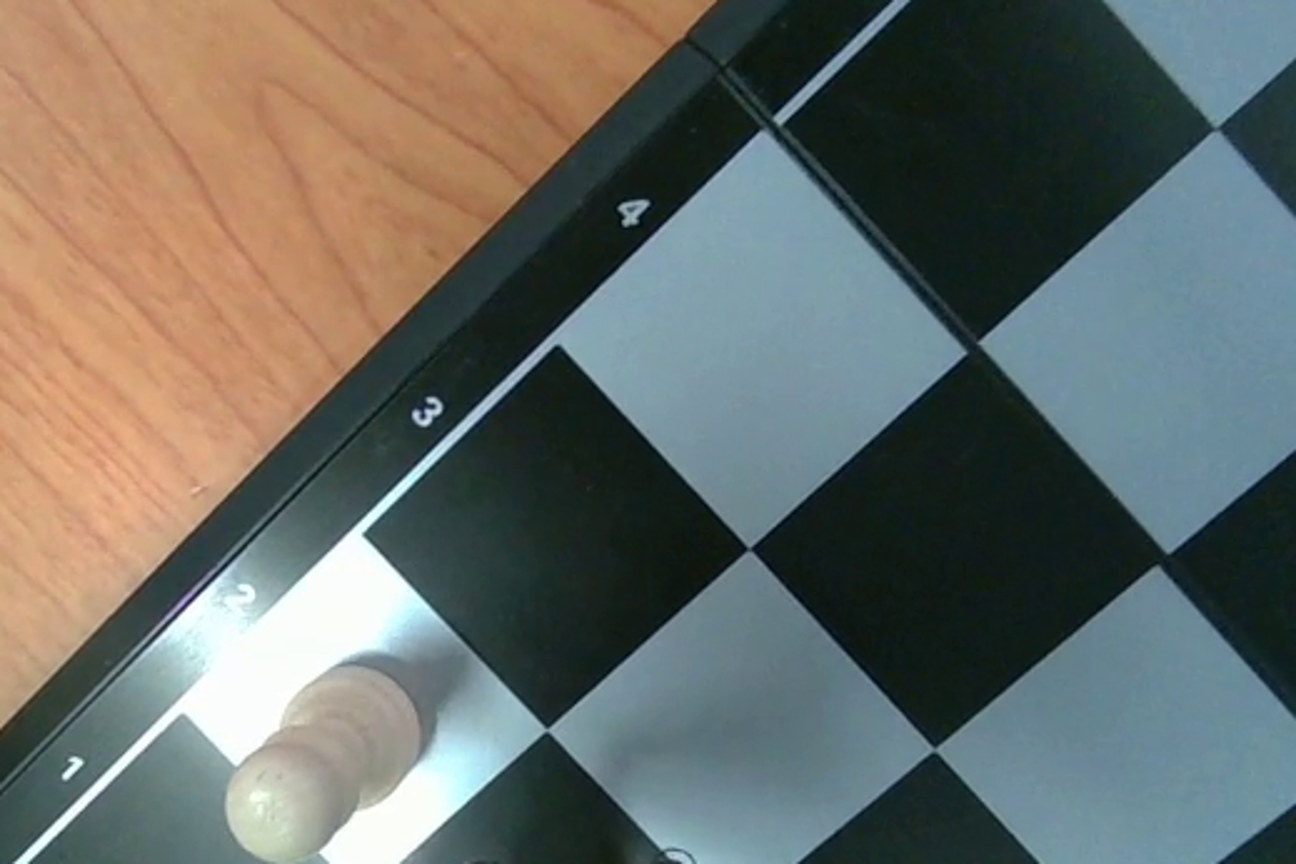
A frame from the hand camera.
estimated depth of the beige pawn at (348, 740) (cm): 10.1
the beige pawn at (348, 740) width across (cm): 1.2
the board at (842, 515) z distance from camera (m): 0.109
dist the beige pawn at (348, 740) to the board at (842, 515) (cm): 5.9
